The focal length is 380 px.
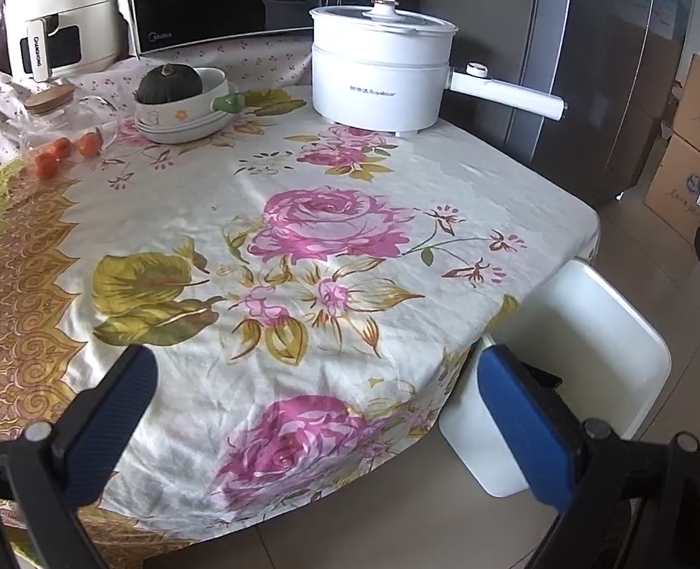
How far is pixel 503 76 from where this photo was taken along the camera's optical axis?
60.0 centimetres

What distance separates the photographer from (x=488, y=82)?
0.51 metres

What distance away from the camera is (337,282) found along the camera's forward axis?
0.34 m

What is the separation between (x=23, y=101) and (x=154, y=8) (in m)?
0.29

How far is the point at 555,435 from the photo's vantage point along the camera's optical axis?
0.07 m

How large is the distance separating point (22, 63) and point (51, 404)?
0.64 metres

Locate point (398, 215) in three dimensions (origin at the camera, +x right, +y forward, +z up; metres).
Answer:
(0.054, 0.414, 0.075)

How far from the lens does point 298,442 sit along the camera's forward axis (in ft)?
0.86

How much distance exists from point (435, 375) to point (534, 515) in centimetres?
39.8

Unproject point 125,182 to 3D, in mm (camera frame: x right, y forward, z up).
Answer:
(-293, 425, 128)

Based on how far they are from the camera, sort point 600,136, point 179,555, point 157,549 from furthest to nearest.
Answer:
1. point 600,136
2. point 179,555
3. point 157,549

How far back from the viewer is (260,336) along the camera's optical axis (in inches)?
11.74

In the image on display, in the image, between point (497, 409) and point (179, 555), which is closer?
point (497, 409)

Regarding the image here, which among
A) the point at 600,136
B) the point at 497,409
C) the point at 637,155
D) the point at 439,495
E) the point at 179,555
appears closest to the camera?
the point at 497,409

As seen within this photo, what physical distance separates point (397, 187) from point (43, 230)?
1.450 ft

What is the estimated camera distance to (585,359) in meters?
0.49

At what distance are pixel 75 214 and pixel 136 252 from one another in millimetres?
131

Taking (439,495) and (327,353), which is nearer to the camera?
(327,353)

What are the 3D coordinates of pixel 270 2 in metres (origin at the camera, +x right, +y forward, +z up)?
(-0.128, 0.514, 0.479)

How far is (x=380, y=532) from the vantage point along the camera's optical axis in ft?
1.49

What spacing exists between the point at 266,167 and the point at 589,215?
443mm

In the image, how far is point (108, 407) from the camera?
0.08 m

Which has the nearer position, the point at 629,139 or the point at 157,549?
the point at 157,549
